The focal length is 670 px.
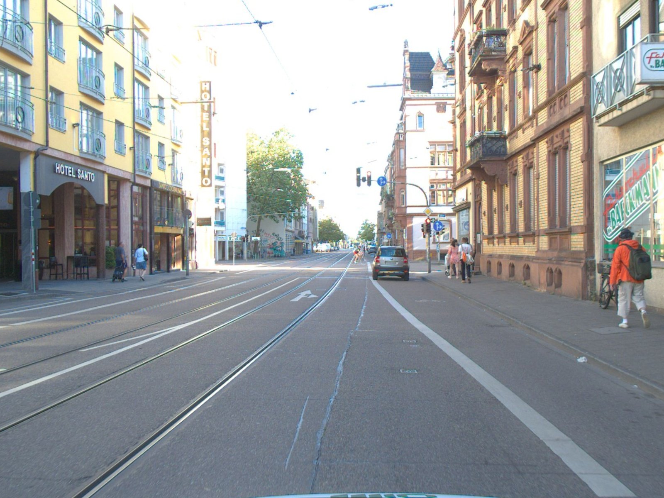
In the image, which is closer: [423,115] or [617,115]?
[617,115]

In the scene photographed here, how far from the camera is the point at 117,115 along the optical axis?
112 ft

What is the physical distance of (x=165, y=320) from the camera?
16352 mm

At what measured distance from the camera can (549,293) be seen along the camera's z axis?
59.6ft

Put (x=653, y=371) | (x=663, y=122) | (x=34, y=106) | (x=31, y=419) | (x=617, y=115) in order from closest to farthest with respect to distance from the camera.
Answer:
(x=31, y=419) → (x=653, y=371) → (x=663, y=122) → (x=617, y=115) → (x=34, y=106)

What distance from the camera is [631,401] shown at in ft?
23.2

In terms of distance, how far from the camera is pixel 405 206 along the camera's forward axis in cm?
7454

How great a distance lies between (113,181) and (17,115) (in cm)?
1136

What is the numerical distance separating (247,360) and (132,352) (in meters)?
2.47

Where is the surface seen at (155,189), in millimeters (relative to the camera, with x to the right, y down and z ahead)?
(-10569, -3388, 40435)

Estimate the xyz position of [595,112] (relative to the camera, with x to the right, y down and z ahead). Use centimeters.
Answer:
(636, -314, 1602)

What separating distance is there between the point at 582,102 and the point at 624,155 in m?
2.46

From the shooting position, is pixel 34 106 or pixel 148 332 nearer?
pixel 148 332

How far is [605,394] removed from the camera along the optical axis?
7.37 m

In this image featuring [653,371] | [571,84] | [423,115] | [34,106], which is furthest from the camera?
[423,115]

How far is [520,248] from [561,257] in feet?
19.5

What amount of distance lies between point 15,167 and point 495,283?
807 inches

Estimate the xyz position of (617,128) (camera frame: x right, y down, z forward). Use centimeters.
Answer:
(648, -260, 1503)

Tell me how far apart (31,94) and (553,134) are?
18.7 m

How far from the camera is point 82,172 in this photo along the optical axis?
29.9 meters

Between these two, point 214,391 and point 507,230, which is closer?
point 214,391

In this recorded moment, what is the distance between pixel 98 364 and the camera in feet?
33.9

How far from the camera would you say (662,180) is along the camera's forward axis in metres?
13.0
